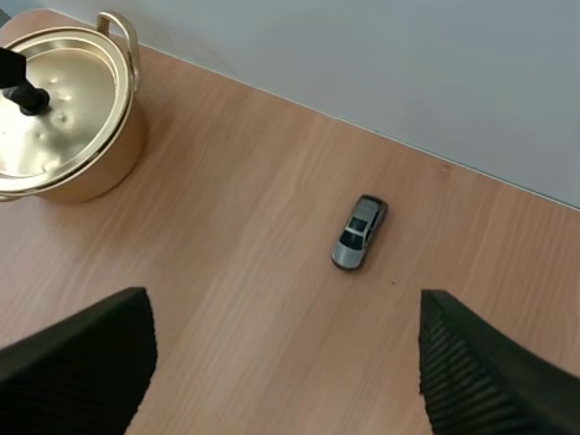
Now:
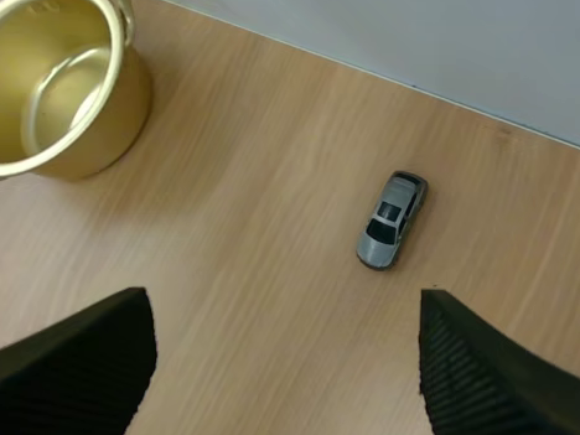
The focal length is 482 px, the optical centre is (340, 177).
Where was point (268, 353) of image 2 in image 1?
[257, 343]
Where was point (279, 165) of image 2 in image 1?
[266, 190]
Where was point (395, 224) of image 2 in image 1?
[363, 234]
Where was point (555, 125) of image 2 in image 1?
[481, 162]
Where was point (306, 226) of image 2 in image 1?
[289, 239]
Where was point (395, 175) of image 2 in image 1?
[363, 197]
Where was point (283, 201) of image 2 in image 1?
[269, 219]
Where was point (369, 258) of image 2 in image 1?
[342, 261]
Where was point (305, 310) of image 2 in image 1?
[289, 306]
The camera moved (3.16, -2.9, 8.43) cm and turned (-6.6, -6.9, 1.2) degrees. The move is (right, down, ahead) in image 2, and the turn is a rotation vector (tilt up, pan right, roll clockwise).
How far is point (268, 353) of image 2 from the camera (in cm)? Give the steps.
In image 1: (257, 343)
Lens distortion: small
Corrected for the turn = (257, 343) rotated by (6.6, 6.9, -1.2) degrees = (320, 282)
Disparity in y = 282 - 353 = -71 px
Pixels from centre = 282 - 177 = 105 px
Depth = (focal length * move down - pixels from centre * move ahead) / disparity = (482 * (-2.9) - 105 * 8.43) / (-71) = (-1397.8 - 885.15) / (-71) = -2282.95 / (-71) = 32.2 cm
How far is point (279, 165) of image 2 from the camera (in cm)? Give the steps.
In image 1: (266, 190)
Lens distortion: small
Corrected for the turn = (266, 190) rotated by (6.6, 6.9, -1.2) degrees = (324, 135)
Disparity in x = 324 - 279 = 45 px
Pixels from centre = 324 - 340 = -16 px
Depth = (focal length * move right - pixels from centre * move ahead) / disparity = (482 * 3.16 - (-16) * 8.43) / 45 = (1523.12 - (-134.88)) / 45 = 1658 / 45 = 36.8 cm
